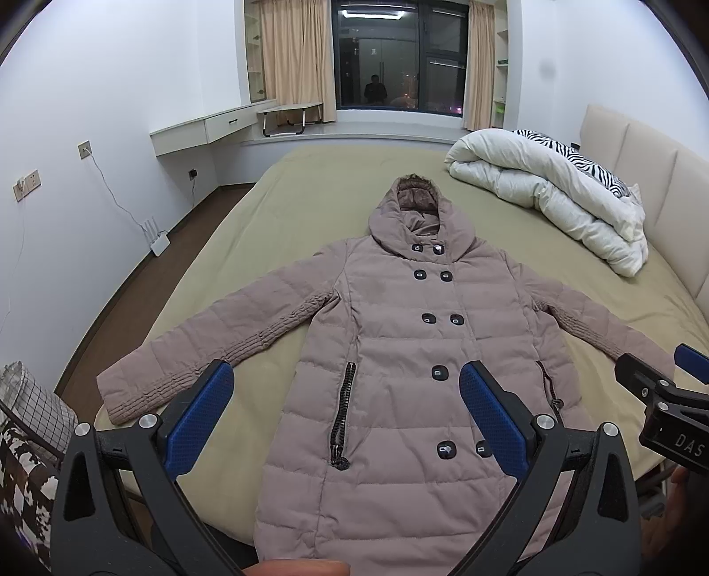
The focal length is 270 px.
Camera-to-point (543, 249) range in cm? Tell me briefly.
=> About 76.3 centimeters from the camera.
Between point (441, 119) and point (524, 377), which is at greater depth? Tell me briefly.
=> Probably point (441, 119).
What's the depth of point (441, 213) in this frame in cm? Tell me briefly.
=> About 75.1 centimeters.
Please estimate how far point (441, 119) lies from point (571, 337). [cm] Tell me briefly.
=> 329.9 centimeters
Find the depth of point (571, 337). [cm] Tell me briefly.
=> The depth is 45.8 centimeters.
